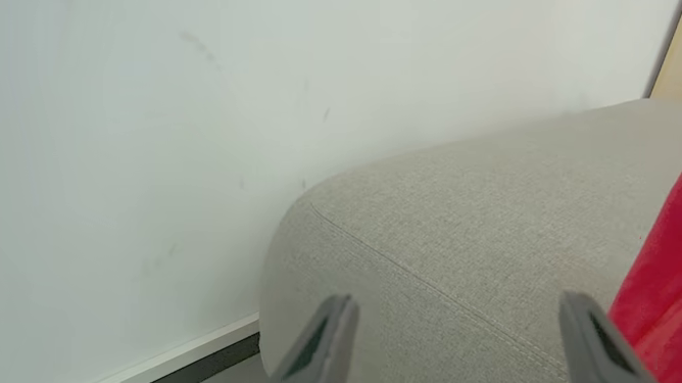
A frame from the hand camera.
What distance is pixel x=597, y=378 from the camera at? Close to 7.3 cm.
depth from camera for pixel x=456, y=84 Maybe 81.0 cm.
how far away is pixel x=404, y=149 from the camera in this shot About 79.5 cm.
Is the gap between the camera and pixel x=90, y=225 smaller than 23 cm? no
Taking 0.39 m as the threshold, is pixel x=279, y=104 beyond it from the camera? yes
